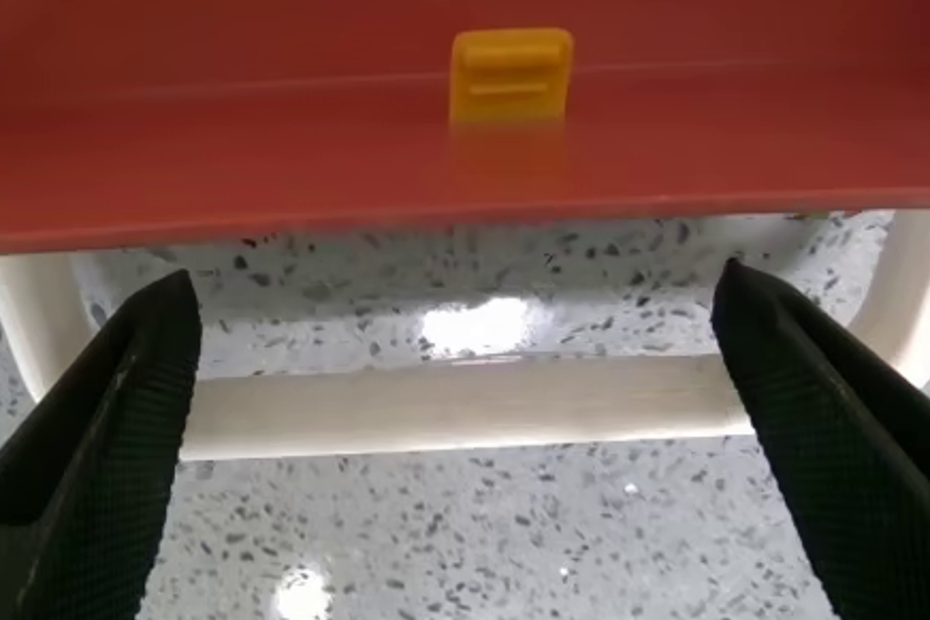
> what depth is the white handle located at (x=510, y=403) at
11.8 cm
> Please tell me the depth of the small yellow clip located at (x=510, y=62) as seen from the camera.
9.4 cm
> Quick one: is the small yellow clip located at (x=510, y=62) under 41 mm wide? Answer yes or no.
yes
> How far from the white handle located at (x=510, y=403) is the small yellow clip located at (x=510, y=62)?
5.5 cm
